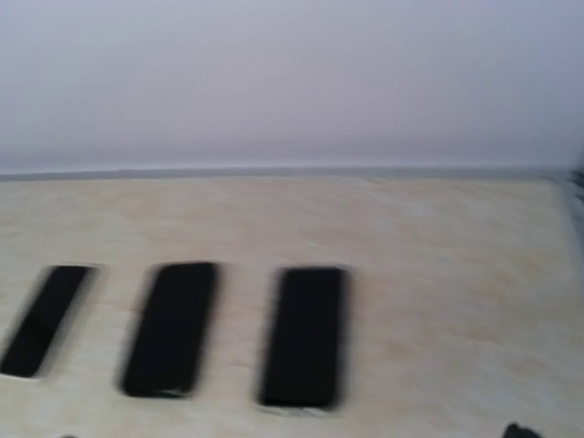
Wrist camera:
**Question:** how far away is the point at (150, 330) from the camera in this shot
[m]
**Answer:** 0.435

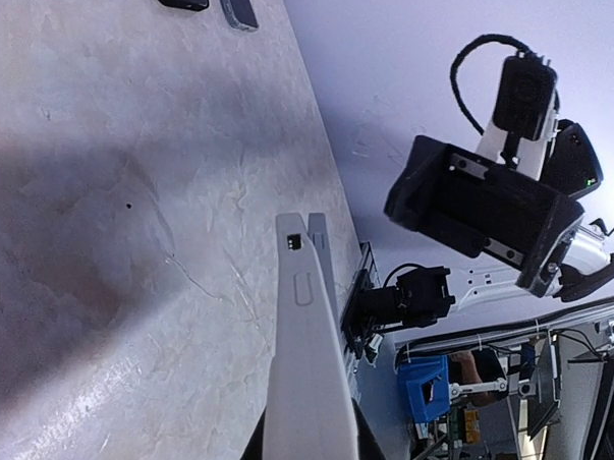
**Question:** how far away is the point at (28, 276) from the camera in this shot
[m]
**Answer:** 0.121

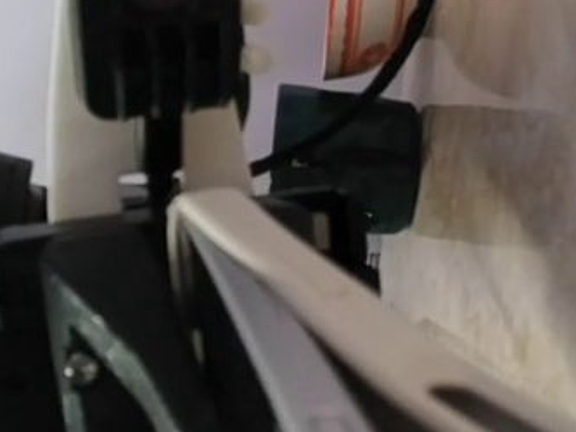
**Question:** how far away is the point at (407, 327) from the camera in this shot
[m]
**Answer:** 0.095

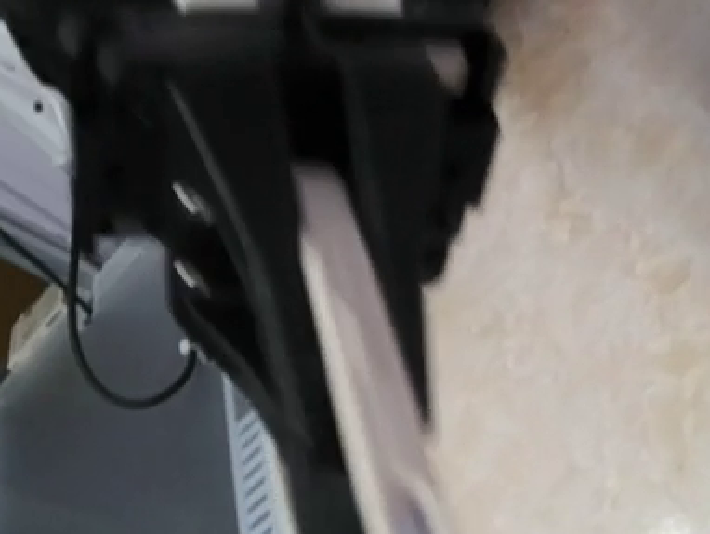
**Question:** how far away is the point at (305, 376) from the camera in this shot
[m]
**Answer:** 0.160

